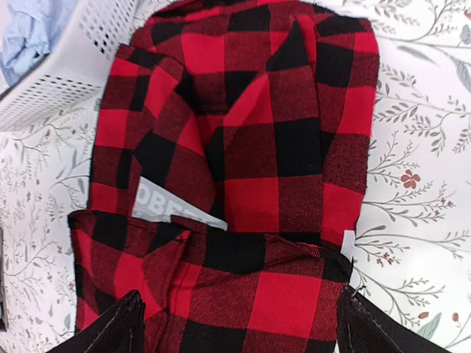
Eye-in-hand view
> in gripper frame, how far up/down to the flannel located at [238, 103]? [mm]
up 60 mm
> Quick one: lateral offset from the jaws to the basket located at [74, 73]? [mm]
left 157 mm
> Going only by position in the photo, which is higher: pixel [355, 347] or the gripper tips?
the gripper tips
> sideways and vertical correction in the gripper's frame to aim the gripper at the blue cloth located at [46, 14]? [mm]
left 243 mm; up 184 mm
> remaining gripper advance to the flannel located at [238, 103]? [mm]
115 mm
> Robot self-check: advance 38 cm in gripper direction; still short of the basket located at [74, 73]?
nope
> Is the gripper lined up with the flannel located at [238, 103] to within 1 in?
nope
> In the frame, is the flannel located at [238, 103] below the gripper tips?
nope
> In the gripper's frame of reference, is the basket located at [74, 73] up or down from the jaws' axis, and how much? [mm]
up 94 mm
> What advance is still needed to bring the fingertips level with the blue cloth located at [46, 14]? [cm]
21.5 cm
